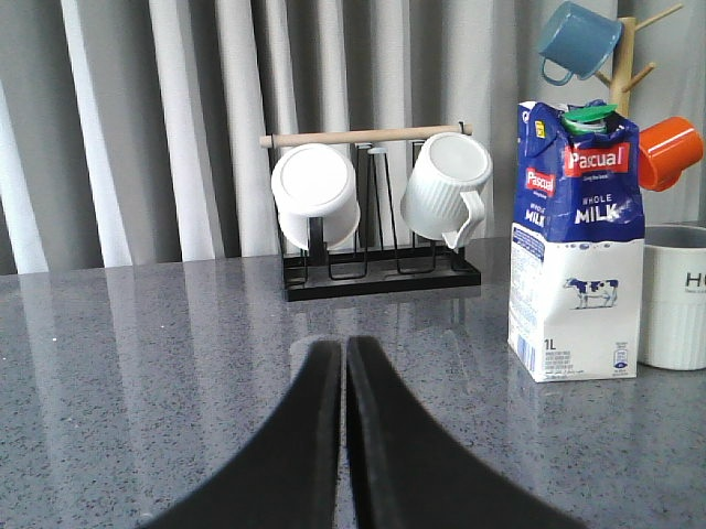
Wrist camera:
The vector from the milk at column 573, row 241 to the point at column 145, row 128 has a length of 59.3 cm.
Ranking the point at column 285, row 316 and the milk at column 573, row 241 by depth, the farther comes out as the point at column 285, row 316.
The depth at the point at column 93, row 94 is 68.9 cm.
For the point at column 463, row 347 versus the point at column 663, row 402, closer to the camera is the point at column 663, row 402.
The real-world distance between the point at column 440, row 336 and the point at column 663, row 402 is approximately 17.9 cm.
